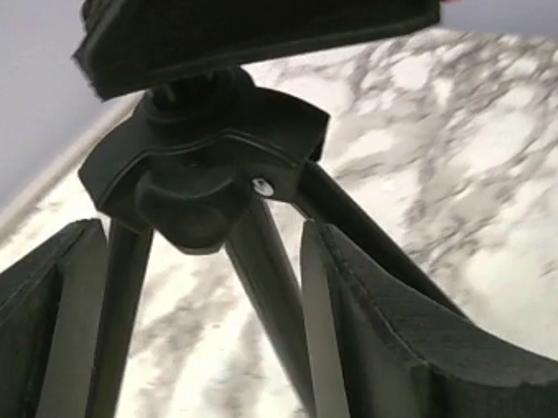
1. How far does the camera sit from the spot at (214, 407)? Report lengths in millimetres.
I'd estimate 425 millimetres.
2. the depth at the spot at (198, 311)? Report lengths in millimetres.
Close to 482 millimetres.
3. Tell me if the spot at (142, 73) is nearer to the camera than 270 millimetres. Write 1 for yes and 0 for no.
1
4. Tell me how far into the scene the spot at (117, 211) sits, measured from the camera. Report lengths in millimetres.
Maybe 169 millimetres.
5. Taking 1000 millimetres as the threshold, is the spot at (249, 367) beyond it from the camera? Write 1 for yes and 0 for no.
0
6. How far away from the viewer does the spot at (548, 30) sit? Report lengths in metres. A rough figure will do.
Around 0.62 metres.
